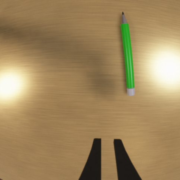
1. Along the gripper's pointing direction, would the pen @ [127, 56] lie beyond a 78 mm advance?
no
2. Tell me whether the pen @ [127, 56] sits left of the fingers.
no
